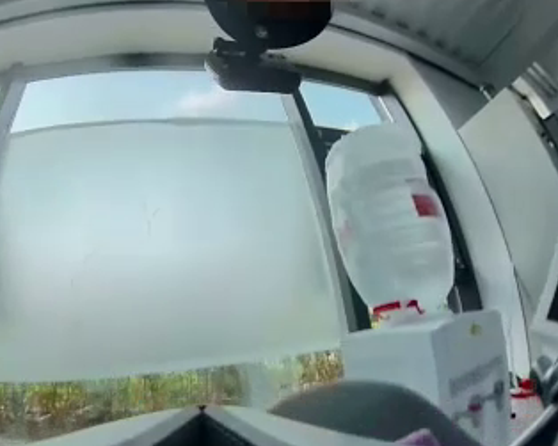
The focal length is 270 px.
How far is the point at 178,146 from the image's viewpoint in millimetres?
1255

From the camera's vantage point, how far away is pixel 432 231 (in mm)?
599

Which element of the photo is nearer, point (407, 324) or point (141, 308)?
point (407, 324)

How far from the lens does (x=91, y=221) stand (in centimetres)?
94.6

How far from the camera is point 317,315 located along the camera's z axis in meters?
1.129

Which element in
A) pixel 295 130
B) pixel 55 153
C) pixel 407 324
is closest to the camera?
pixel 407 324

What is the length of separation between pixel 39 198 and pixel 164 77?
103.0cm

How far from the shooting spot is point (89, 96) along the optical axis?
4.076 ft

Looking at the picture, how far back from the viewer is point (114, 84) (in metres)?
1.335

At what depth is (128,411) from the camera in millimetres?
711

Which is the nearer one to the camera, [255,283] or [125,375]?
[125,375]

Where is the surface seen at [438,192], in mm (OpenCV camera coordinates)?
(1014, -211, 1721)

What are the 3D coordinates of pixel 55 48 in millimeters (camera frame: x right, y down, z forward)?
(-1229, -1154, 1158)

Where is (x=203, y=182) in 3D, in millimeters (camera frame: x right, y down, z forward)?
(-339, -196, 1211)

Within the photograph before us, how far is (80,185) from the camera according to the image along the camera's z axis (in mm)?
994

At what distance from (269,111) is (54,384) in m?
1.743

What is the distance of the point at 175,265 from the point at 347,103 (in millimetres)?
1679

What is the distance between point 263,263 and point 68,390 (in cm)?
94.9

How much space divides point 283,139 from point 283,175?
0.244 meters

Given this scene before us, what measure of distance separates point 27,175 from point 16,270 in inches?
19.53

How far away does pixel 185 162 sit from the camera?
4.025 ft

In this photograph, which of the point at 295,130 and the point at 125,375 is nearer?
the point at 125,375

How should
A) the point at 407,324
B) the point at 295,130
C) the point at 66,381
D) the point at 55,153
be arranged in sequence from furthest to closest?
the point at 295,130 → the point at 55,153 → the point at 66,381 → the point at 407,324
